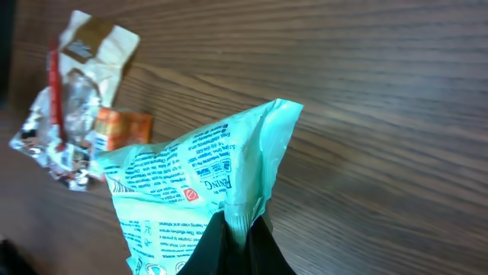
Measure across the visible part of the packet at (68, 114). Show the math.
Physical size ≈ 21.7 cm
Edge pixels: (47, 166), (107, 22)
Size in pixels = √((107 − 47)² + (166 − 22)²) = 156 px
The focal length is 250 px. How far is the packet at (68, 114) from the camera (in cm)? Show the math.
Depth = focal length × physical size ÷ size in pixels = 250 × 21.7 ÷ 156 = 34.8 cm
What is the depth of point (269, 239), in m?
0.071
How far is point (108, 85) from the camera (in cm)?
30.8
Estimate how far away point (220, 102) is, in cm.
24.5
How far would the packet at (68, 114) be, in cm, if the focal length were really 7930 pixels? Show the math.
Depth = focal length × physical size ÷ size in pixels = 7930 × 21.7 ÷ 156 = 1103.1 cm
